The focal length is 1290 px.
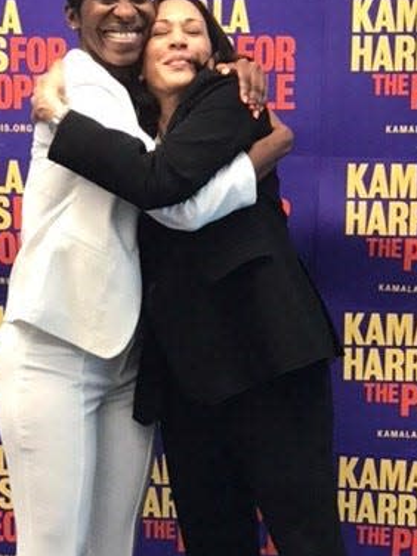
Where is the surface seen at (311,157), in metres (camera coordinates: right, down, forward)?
(0.19, -0.23, 2.49)

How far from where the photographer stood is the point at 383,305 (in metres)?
2.49

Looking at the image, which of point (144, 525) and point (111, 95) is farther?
point (144, 525)

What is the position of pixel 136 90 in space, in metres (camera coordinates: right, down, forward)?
(-0.12, -0.30, 2.12)

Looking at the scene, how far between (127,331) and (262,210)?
0.28 meters

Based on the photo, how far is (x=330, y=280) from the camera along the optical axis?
250 cm

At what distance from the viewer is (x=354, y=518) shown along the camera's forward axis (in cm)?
254

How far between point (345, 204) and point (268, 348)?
59cm

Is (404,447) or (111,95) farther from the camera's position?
(404,447)

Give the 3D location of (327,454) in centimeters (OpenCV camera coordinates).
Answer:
(19, 28, 205)

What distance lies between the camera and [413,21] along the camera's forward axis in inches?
96.4

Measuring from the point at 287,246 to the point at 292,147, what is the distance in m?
0.28

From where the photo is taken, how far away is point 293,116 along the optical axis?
2.49 m

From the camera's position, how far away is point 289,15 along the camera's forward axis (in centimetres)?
248

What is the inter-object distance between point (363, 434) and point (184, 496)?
512mm

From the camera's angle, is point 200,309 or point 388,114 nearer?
point 200,309

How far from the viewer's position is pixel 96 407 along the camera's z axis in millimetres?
2092

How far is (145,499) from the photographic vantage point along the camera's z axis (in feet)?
7.93

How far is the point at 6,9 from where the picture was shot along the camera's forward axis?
2.51 metres

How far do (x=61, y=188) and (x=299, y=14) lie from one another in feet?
2.31

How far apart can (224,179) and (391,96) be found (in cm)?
64
